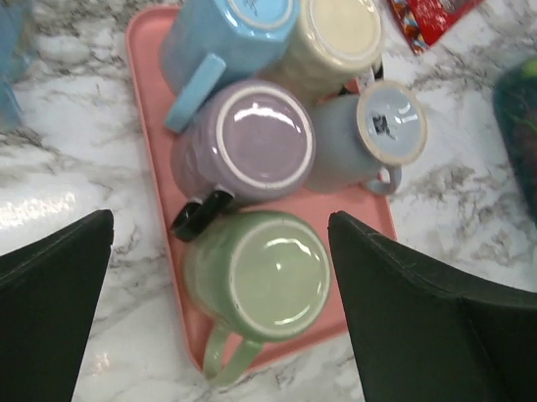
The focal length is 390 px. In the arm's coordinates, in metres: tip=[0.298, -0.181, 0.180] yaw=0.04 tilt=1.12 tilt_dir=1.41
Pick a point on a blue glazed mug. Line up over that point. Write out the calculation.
Blue glazed mug: pixel (236, 20)
Going straight down, the gripper lands at: (147, 235)
Gap right in the picture ≈ 0.028 m
Gap up in the picture ≈ 0.124 m
Picture right, in the arm's axes = (cos(yaw), sin(yaw)) = (cos(0.04), sin(0.04)) = (0.999, 0.040)
Picture up, in the arm's axes = (-sin(yaw), cos(yaw)) = (-0.040, 0.999)
Move = gap right * picture right + gap up * picture up = 0.028 * (0.999, 0.040) + 0.124 * (-0.040, 0.999) = (0.023, 0.125) m
Goal = tip + move = (0.298, -0.181) + (0.023, 0.125) = (0.321, -0.056) m
Distance to move = sqrt(0.023^2 + 0.125^2) = 0.127 m
Already lined up (within 0.02 m)? 0.127 >= 0.02, so no
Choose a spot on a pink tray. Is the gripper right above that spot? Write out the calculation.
Pink tray: pixel (147, 30)
Going straight down, the gripper lands at: (147, 235)
Gap right in the picture ≈ -0.010 m
Gap up in the picture ≈ 0.170 m
Picture right, in the arm's axes = (cos(yaw), sin(yaw)) = (cos(0.04), sin(0.04)) = (0.999, 0.040)
Picture up, in the arm's axes = (-sin(yaw), cos(yaw)) = (-0.040, 0.999)
Move = gap right * picture right + gap up * picture up = -0.010 * (0.999, 0.040) + 0.170 * (-0.040, 0.999) = (-0.017, 0.169) m
Goal = tip + move = (0.298, -0.181) + (-0.017, 0.169) = (0.281, -0.012) m
Distance to move = sqrt((-0.017)^2 + 0.169^2) = 0.170 m
Lined up (within 0.02 m)? 0.170 >= 0.02, so no
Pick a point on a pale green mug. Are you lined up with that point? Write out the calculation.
Pale green mug: pixel (258, 269)
Going straight down, the gripper lands at: (147, 235)
Gap right in the picture ≈ 0.052 m
Gap up in the picture ≈ -0.023 m
Picture right, in the arm's axes = (cos(yaw), sin(yaw)) = (cos(0.04), sin(0.04)) = (0.999, 0.040)
Picture up, in the arm's axes = (-sin(yaw), cos(yaw)) = (-0.040, 0.999)
Move = gap right * picture right + gap up * picture up = 0.052 * (0.999, 0.040) + (-0.023) * (-0.040, 0.999) = (0.053, -0.021) m
Goal = tip + move = (0.298, -0.181) + (0.053, -0.021) = (0.351, -0.202) m
Distance to move = sqrt(0.053^2 + (-0.021)^2) = 0.057 m
Lined up (within 0.02 m)? 0.057 >= 0.02, so no
